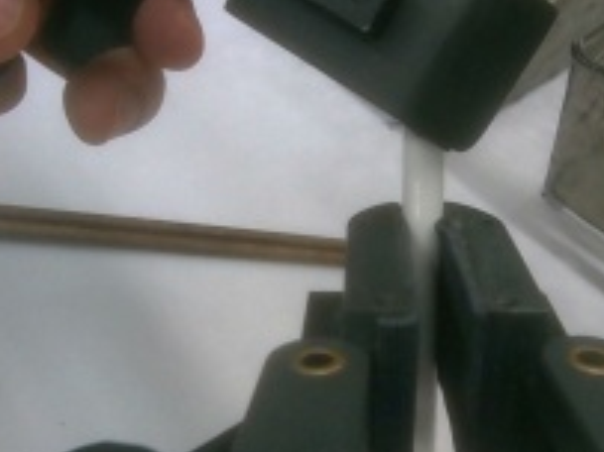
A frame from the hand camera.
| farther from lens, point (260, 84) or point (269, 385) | Point (260, 84). |
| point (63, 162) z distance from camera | 33.2 centimetres. |
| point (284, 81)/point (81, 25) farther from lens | Point (284, 81). |
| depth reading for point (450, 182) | 29.0 centimetres. |
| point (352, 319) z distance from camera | 7.5 centimetres. |
